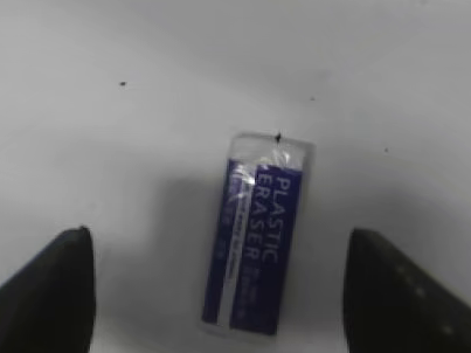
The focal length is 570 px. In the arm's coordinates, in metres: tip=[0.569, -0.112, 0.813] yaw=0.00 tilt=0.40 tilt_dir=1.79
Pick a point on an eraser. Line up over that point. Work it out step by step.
Eraser: at (265, 164)
Where the gripper would land: (226, 254)
Offset right in the image ~ 0.010 m
Offset up in the image ~ 0.023 m
Image right, in the arm's axes = (cos(yaw), sin(yaw)) = (cos(0.00), sin(0.00)) = (1.000, 0.000)
Image up, in the arm's axes = (-sin(yaw), cos(yaw)) = (0.000, 1.000)
Move = offset right * image right + offset up * image up = 0.010 * (1.000, 0.000) + 0.023 * (0.000, 1.000) = (0.010, 0.023) m
New position = tip + move = (0.569, -0.112) + (0.010, 0.023) = (0.579, -0.089) m
Distance to move = sqrt(0.010**2 + 0.023**2) = 0.025 m
Already lined up (within 0.02 m)? 0.025 >= 0.02, so no
